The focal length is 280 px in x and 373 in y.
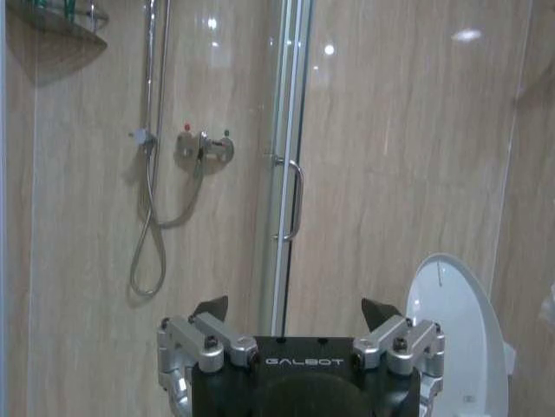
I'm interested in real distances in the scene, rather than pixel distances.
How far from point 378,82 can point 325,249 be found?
0.559 meters

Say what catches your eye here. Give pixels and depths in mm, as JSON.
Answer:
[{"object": "chrome shower mixer", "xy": [205, 148], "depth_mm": 995}]

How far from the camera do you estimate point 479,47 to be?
1.259 meters

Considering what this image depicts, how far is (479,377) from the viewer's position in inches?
38.59

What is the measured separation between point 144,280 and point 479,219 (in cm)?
141.4

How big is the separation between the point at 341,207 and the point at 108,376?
3.204 feet

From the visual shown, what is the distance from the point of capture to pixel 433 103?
1219mm

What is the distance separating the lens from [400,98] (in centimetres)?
118.6

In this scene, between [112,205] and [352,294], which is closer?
[112,205]

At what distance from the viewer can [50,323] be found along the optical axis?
0.958m

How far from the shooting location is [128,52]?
0.974 m

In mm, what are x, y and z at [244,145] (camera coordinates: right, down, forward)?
(-137, -186, 1060)

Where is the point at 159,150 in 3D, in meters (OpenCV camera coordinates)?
(-0.435, -0.163, 1.005)

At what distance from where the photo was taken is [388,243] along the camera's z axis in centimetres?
118.2

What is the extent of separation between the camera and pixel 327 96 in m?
1.122

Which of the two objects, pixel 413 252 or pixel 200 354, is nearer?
pixel 200 354

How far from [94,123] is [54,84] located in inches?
5.78

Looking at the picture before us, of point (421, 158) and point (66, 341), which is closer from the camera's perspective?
point (66, 341)
